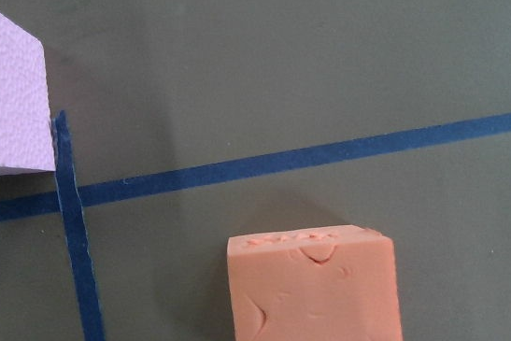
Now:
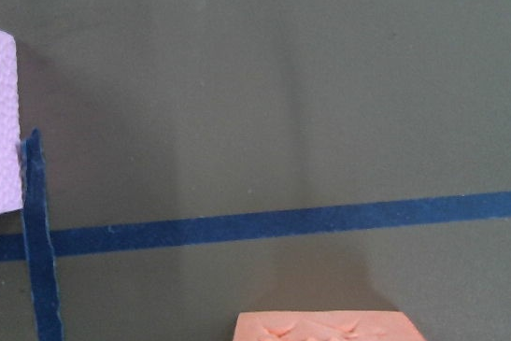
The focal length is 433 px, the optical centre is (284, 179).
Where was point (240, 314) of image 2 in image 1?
[230, 238]
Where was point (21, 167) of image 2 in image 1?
[53, 139]
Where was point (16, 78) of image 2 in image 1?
[45, 73]
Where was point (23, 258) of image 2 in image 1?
[58, 210]
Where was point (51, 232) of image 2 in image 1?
[79, 187]
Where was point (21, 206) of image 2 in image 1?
[54, 169]
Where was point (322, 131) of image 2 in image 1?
[278, 95]
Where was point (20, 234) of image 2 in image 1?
[54, 191]
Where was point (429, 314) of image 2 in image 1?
[371, 225]
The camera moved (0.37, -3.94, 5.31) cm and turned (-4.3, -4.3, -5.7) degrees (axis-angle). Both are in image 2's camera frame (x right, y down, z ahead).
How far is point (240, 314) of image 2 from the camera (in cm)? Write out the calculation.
In image 1: (230, 238)
Lens distortion: small
Without the rotation = (230, 238) rotated by (4.3, 4.3, 5.7) degrees = (259, 201)
Disparity in y = 201 − 314 = -113 px
Pixels from centre = 201 − 179 = 22 px
Depth = (focal length × move down − pixels from centre × move ahead) ÷ disparity = (433 × (-3.94) − 22 × 5.31) ÷ (-113) = (-1706.02 − 116.82) ÷ (-113) = -1822.84 ÷ (-113) = 16.1 cm
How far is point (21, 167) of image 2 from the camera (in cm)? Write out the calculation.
In image 1: (53, 139)
Lens distortion: small
Without the rotation = (53, 139) rotated by (4.3, 4.3, 5.7) degrees = (97, 87)
Disparity in y = 87 − 167 = -80 px
Pixels from centre = 87 − 179 = -92 px
Depth = (focal length × move down − pixels from centre × move ahead) ÷ disparity = (433 × (-3.94) − (-92) × 5.31) ÷ (-80) = (-1706.02 − (-488.52)) ÷ (-80) = -1217.5 ÷ (-80) = 15.2 cm
